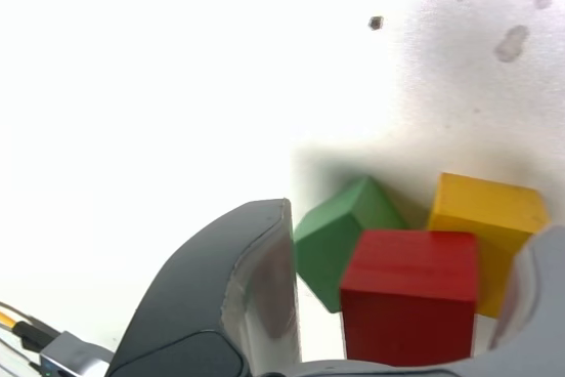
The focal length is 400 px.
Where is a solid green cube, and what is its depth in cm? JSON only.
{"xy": [327, 235], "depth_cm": 16.6}
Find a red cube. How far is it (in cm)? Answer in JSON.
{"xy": [408, 288], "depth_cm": 12.3}
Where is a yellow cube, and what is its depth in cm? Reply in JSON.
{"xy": [502, 213], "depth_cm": 14.6}
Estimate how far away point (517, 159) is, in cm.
16.1
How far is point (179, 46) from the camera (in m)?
0.189
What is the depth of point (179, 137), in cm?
21.5
